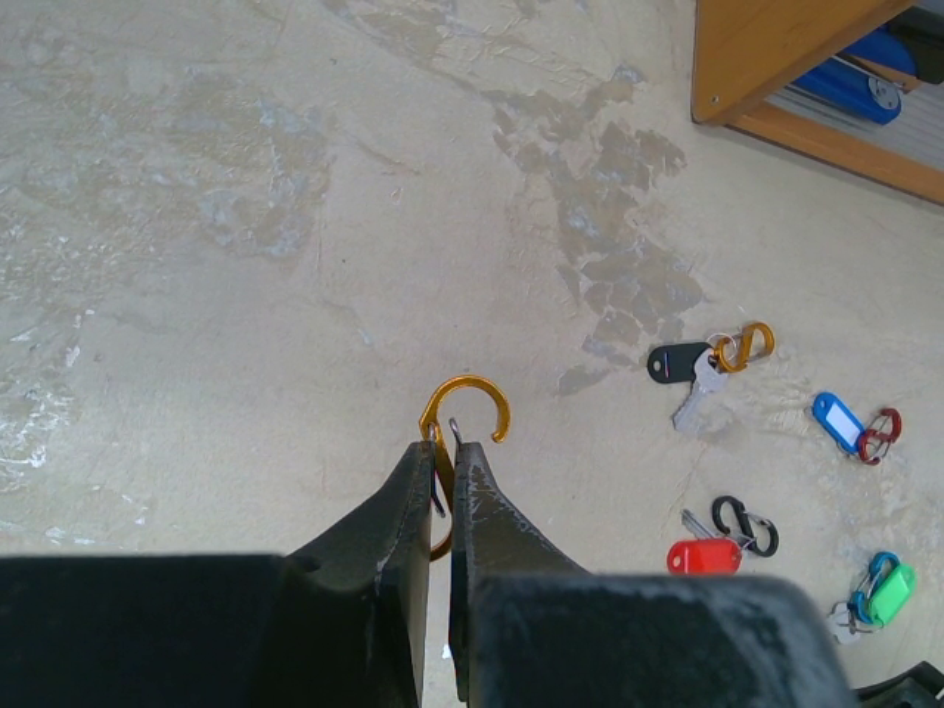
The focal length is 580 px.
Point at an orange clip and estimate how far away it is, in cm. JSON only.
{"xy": [742, 342], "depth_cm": 35.2}
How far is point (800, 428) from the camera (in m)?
0.365
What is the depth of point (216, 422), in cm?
25.0
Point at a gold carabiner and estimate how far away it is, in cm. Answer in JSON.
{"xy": [444, 471], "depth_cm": 12.7}
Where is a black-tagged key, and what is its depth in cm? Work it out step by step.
Location: (670, 365)
Endpoints: (679, 344), (679, 381)
Apparent span = 381 - 344 = 37 px
Real span ≈ 2.1 cm
Distance = focal length · real span / apparent span = 580 · 2.1 / 37 = 32.9 cm
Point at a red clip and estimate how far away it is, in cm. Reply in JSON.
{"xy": [873, 443], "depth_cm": 38.3}
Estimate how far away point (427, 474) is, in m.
0.116
